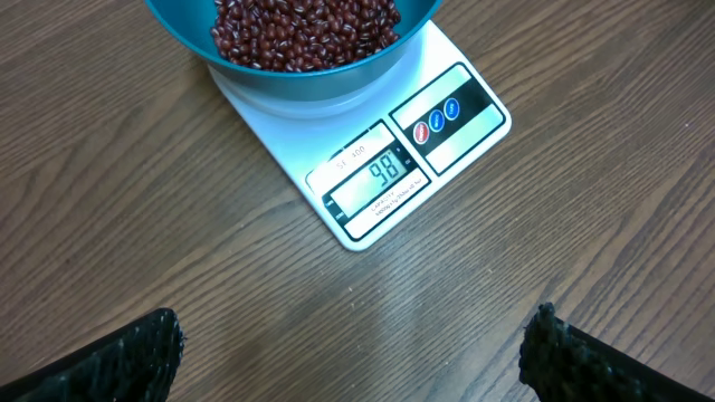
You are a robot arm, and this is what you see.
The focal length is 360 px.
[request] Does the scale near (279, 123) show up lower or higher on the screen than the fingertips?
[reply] higher
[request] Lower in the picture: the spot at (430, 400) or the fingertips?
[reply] the spot at (430, 400)
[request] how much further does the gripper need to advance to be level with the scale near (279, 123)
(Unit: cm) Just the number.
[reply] 17.4
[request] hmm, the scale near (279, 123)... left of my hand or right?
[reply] left
